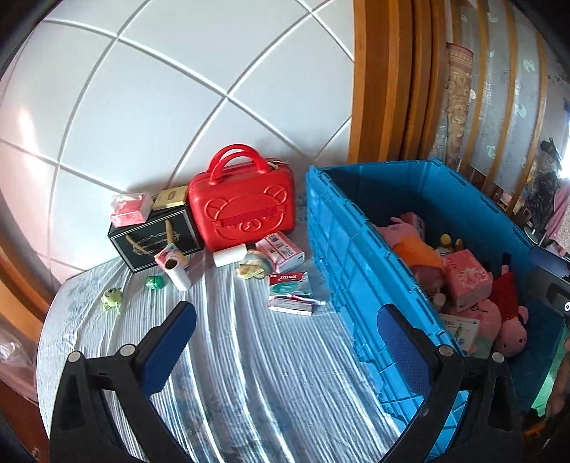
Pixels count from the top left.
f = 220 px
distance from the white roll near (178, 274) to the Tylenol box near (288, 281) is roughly 30 centimeters
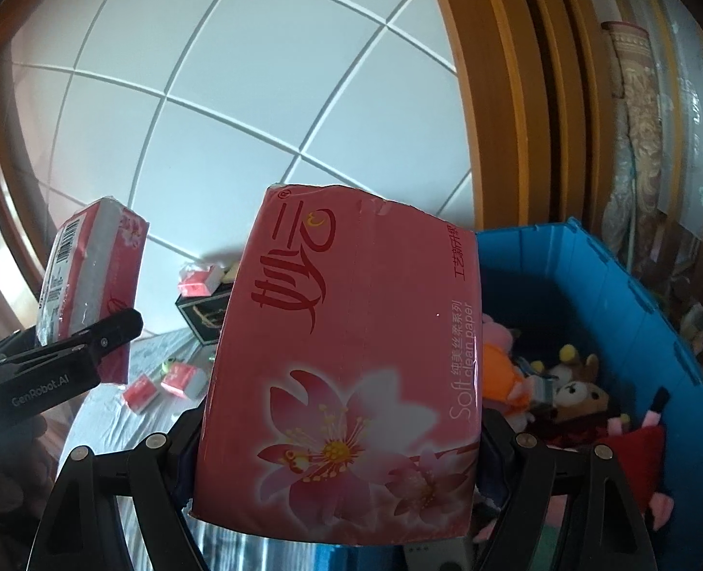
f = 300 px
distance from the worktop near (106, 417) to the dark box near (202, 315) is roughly 52 centimeters
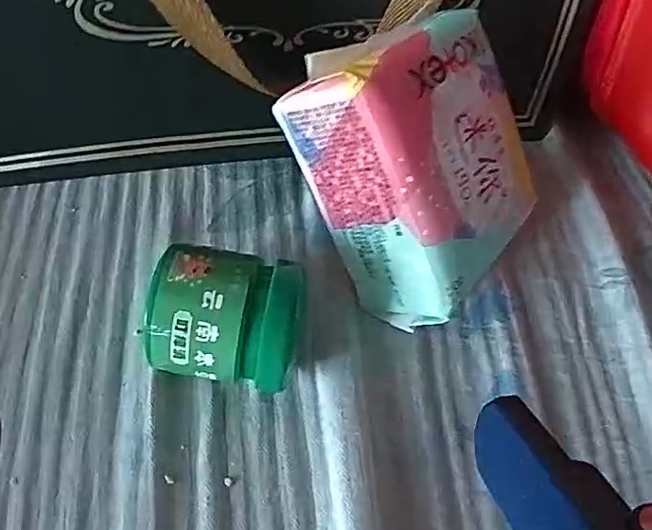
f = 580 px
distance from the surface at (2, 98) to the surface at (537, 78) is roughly 23 centimeters
